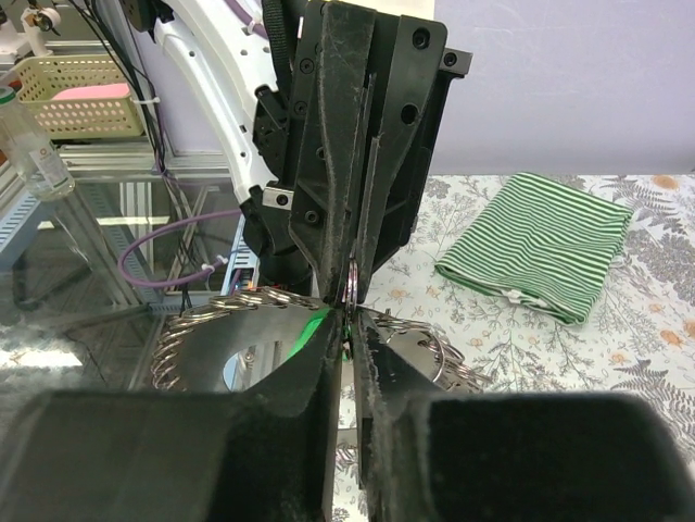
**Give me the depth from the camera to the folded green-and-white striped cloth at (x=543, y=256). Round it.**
0.58 meters

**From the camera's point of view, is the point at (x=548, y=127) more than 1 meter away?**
no

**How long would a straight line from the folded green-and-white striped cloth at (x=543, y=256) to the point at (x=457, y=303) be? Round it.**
0.15 meters

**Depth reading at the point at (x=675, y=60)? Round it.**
0.66 meters

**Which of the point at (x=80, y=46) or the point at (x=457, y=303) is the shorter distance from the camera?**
the point at (x=457, y=303)

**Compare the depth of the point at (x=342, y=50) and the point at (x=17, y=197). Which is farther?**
the point at (x=17, y=197)

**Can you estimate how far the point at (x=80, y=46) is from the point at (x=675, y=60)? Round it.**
1.30 meters

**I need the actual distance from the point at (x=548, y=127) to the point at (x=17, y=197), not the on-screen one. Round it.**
0.91 meters

